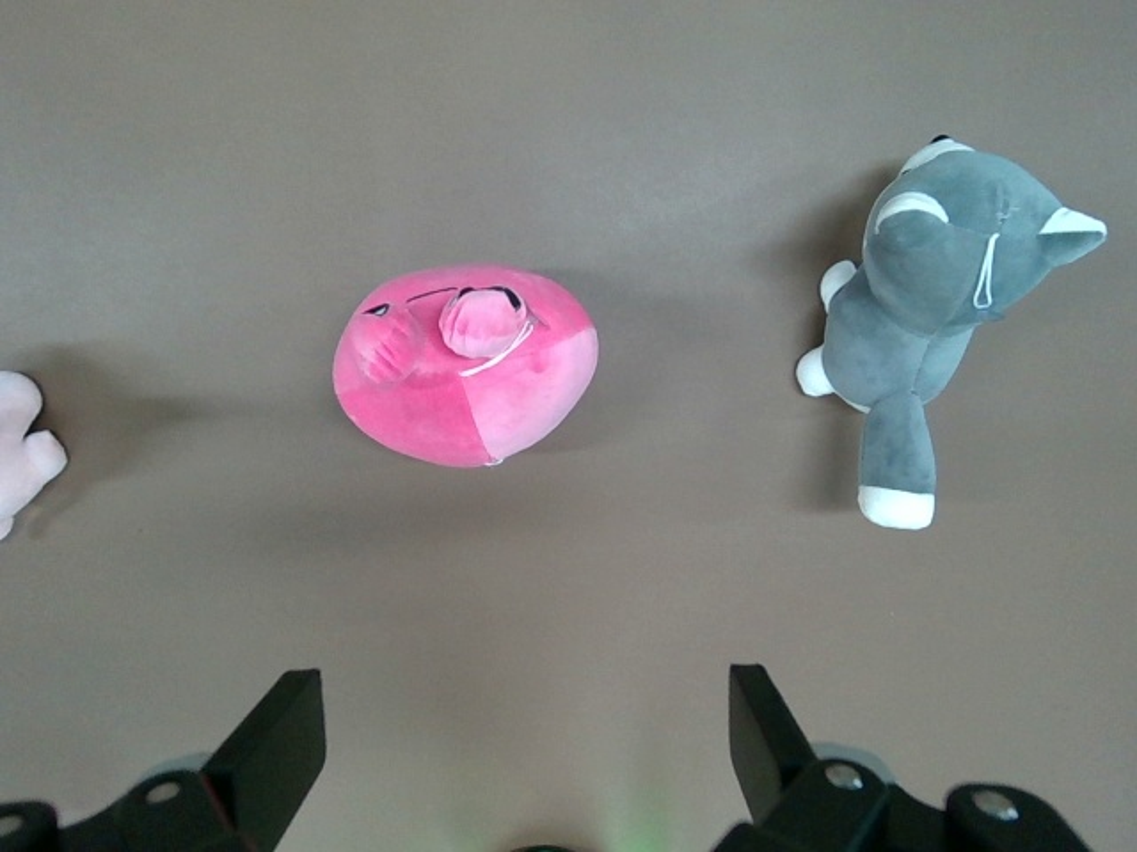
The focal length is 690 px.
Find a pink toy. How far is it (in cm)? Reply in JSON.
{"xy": [464, 362], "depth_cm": 42.9}
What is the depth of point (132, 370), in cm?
57.8
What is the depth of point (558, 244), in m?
0.56
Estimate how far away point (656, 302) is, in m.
0.57
